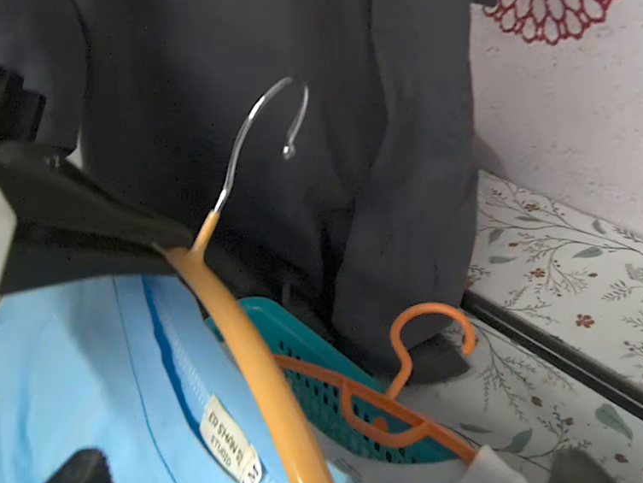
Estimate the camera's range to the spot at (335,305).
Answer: 53.2 cm, roughly.
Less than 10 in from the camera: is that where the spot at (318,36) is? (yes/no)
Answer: No.
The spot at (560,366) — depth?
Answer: Estimated at 48.7 cm.
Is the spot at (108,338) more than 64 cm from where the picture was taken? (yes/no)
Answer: No.
